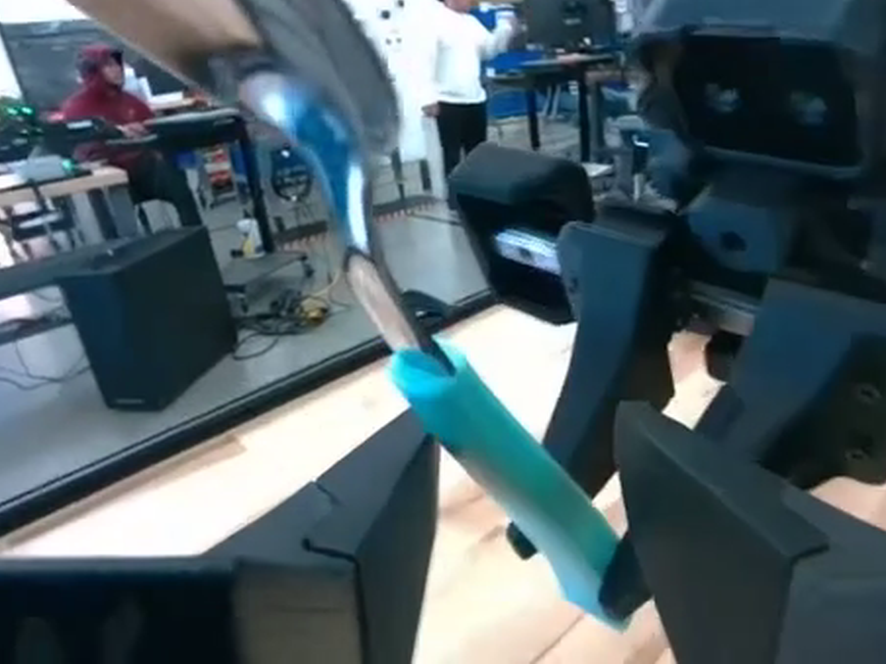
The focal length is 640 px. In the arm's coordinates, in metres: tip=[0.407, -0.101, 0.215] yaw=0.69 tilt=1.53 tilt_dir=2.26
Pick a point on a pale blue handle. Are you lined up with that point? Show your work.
Pale blue handle: at (463, 416)
Spot straight below the gripper: (531, 467)
Error right in the image ~ -0.010 m
Error up in the image ~ -0.014 m (measured parallel to the ground, though from here the point appears above the landing spot)
Image right, in the arm's axes = (cos(yaw), sin(yaw)) = (cos(0.69), sin(0.69)) = (0.771, 0.637)
Image up, in the arm's axes = (-sin(yaw), cos(yaw)) = (-0.637, 0.771)
Move = error right * image right + error up * image up = -0.010 * (0.771, 0.637) + (-0.014) * (-0.637, 0.771) = (0.001, -0.017) m
Goal = tip + move = (0.407, -0.101) + (0.001, -0.017) = (0.408, -0.118) m
Length of the move = sqrt(0.001**2 + (-0.017)**2) = 0.017 m
Lined up (within 0.02 m)? 0.017 < 0.02, so yes
